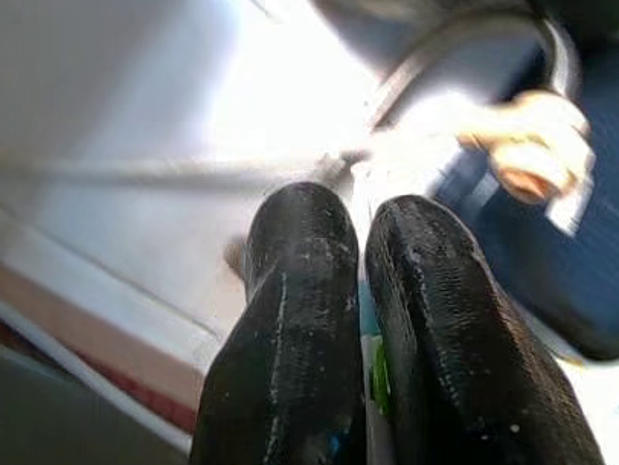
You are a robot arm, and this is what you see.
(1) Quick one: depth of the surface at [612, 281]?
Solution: Estimated at 59 cm.
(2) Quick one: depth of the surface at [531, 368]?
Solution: Estimated at 6 cm.
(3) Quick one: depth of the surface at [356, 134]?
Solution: Estimated at 52 cm.
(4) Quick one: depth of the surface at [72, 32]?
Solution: Estimated at 43 cm.
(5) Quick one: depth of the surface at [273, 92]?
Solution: Estimated at 50 cm.
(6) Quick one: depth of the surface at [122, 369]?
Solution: Estimated at 47 cm.
